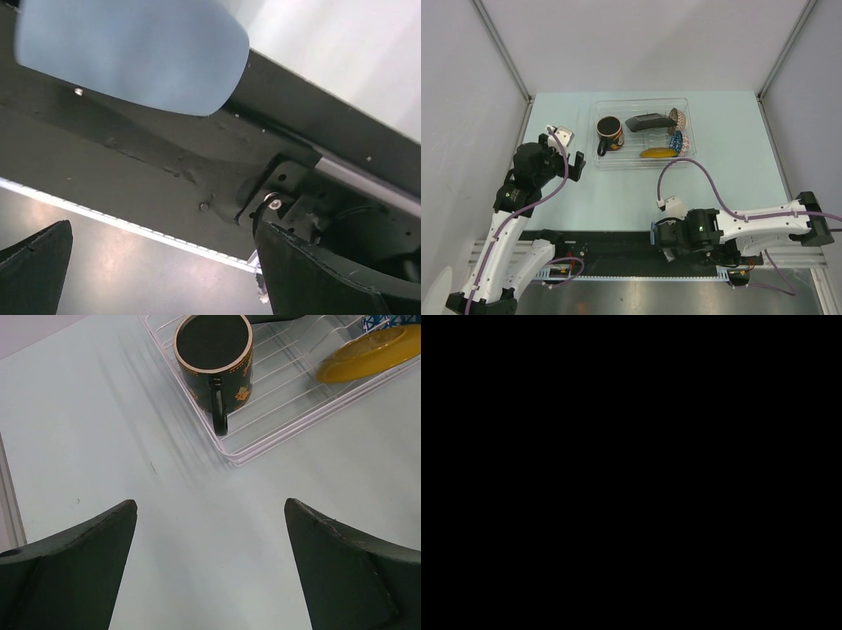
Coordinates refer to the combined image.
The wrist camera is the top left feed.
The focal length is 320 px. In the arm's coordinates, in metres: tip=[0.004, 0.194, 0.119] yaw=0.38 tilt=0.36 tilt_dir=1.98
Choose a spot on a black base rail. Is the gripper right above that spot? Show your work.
Black base rail: at (147, 149)
Spot straight below the gripper: (167, 145)
Error right in the image ~ -0.015 m
Error up in the image ~ -0.003 m
Image right, in the arm's axes = (cos(yaw), sin(yaw)) = (cos(0.38), sin(0.38)) = (0.929, 0.371)
Image up, in the arm's axes = (-sin(yaw), cos(yaw)) = (-0.371, 0.929)
Move = error right * image right + error up * image up = -0.015 * (0.929, 0.371) + (-0.003) * (-0.371, 0.929) = (-0.013, -0.008) m
New position = tip + move = (0.004, 0.194) + (-0.013, -0.008) = (-0.009, 0.186) m
Distance to move = sqrt((-0.013)**2 + (-0.008)**2) = 0.015 m
Lined up (within 0.02 m)? 0.015 < 0.02, so yes
